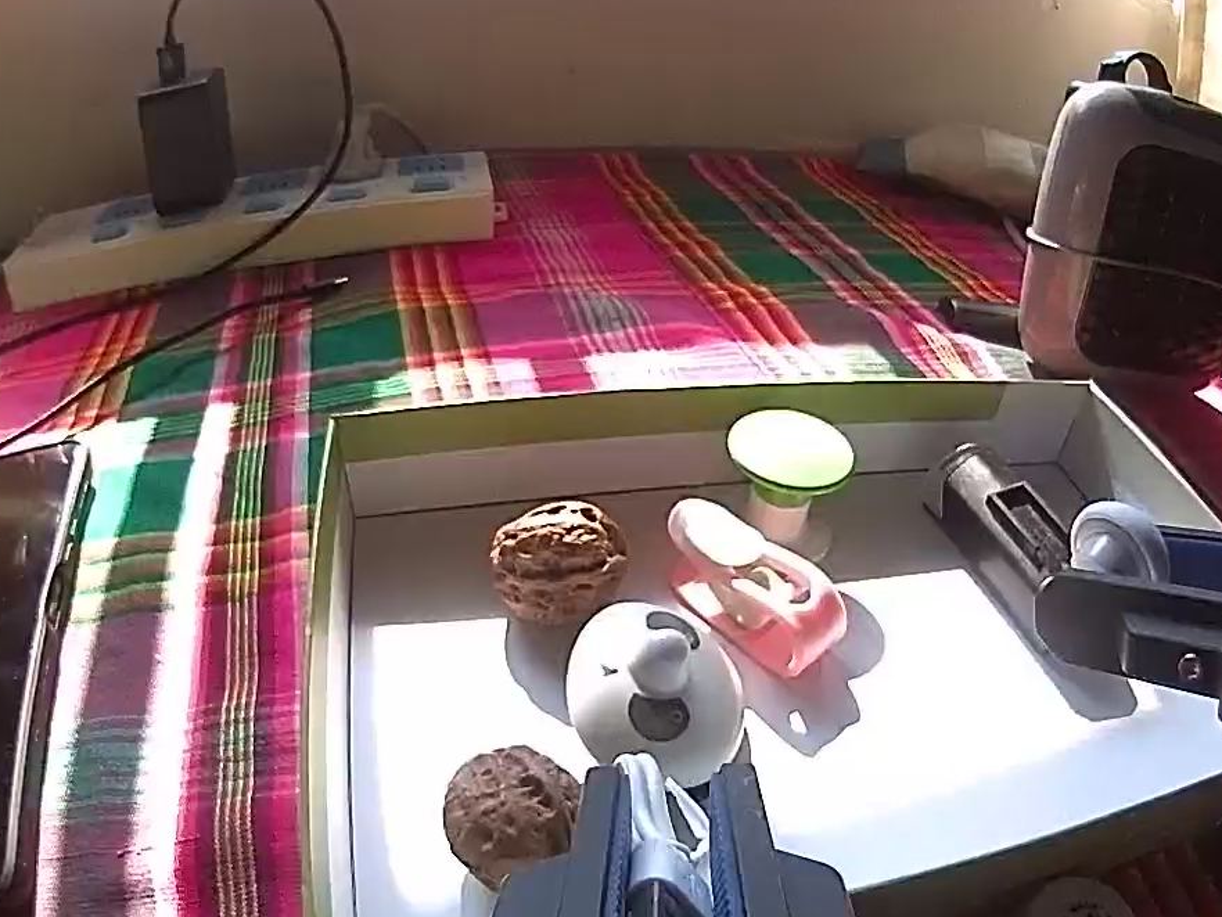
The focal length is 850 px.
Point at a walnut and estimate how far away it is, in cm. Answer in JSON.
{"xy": [516, 812], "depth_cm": 14.5}
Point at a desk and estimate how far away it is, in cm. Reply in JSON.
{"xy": [183, 604], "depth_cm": 20.4}
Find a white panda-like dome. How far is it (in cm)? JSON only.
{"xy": [654, 687], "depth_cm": 17.3}
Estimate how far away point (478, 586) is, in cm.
21.6
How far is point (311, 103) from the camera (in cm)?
42.4
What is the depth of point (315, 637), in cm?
16.0
